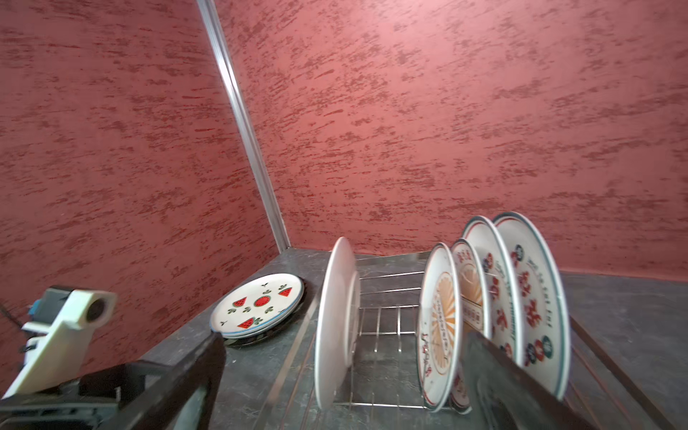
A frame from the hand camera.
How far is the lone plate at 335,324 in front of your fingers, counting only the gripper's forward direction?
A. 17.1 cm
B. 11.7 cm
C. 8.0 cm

B

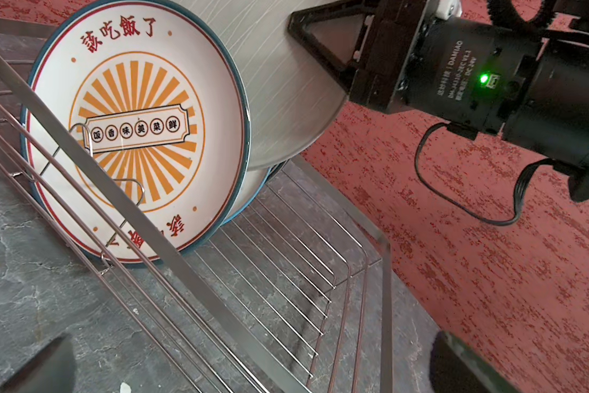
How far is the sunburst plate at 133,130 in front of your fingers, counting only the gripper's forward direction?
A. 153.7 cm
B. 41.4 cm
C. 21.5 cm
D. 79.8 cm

C

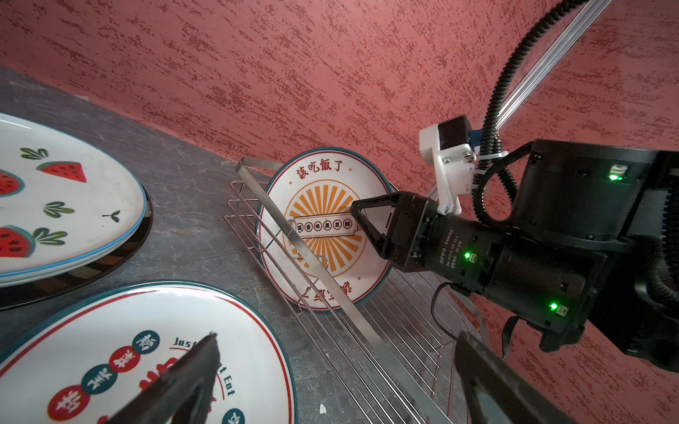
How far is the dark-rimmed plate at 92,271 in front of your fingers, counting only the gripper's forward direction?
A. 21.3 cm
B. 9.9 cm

B

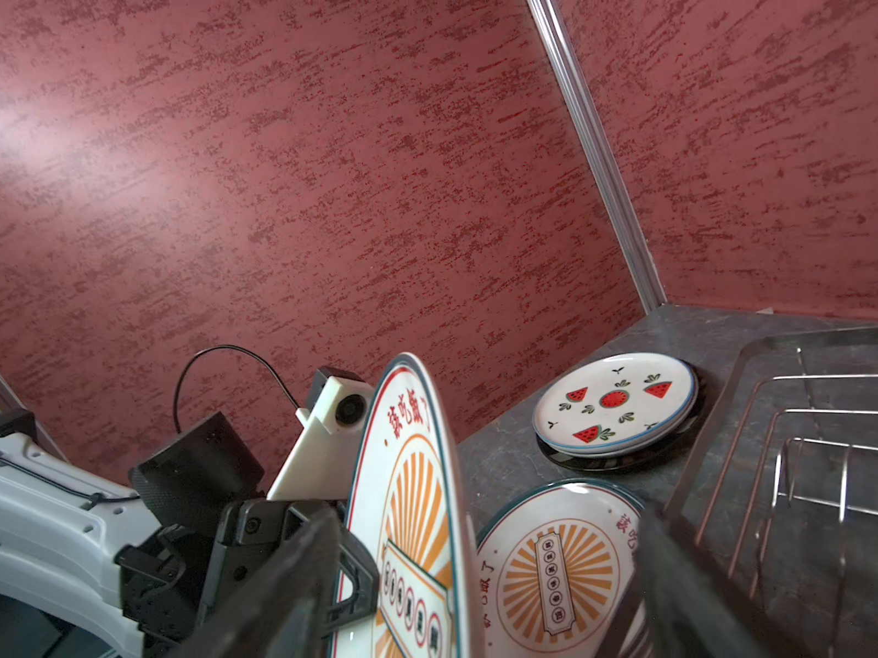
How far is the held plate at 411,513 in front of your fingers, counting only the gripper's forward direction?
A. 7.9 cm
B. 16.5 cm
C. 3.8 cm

C

